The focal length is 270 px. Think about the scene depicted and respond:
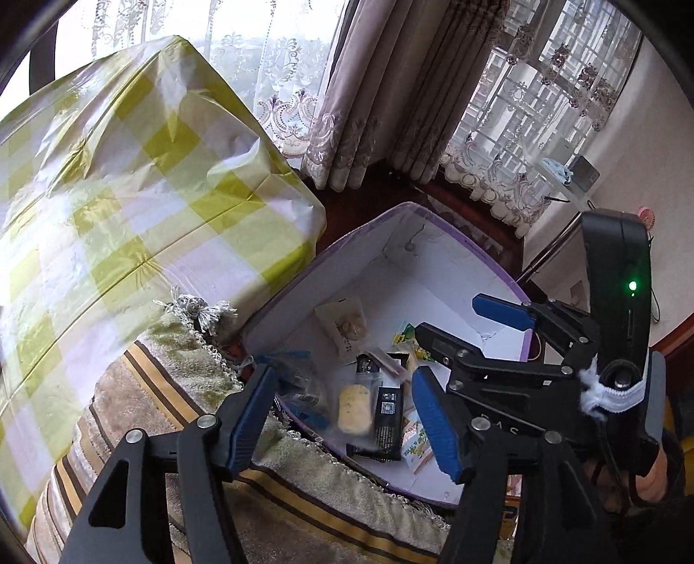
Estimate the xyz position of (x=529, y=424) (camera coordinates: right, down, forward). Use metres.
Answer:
(0.080, 0.054, 0.085)

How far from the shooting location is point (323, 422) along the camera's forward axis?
0.872 ft

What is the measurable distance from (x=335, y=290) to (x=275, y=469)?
11.27 inches

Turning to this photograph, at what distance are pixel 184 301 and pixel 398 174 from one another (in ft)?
5.567

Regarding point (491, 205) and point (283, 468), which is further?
point (491, 205)

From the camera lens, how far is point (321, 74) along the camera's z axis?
81.1 centimetres

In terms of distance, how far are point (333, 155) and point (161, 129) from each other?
36.33 inches

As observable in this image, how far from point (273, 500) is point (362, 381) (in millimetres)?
223

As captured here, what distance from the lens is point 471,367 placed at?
0.409 ft

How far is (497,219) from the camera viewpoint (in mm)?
1488

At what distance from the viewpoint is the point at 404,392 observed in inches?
11.98

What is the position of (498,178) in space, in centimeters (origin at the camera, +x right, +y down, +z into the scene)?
(94.2, -73.6, 129.7)

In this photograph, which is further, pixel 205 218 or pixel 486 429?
pixel 205 218

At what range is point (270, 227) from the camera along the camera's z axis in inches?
8.75

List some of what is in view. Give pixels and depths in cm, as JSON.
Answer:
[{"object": "yellow cake packet", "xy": [355, 408], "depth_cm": 28.2}, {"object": "striped fringed cushion", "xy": [174, 390], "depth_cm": 10.2}]

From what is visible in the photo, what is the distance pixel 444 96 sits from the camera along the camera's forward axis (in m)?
1.030

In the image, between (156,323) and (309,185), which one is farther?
(309,185)

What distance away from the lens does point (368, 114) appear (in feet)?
2.838
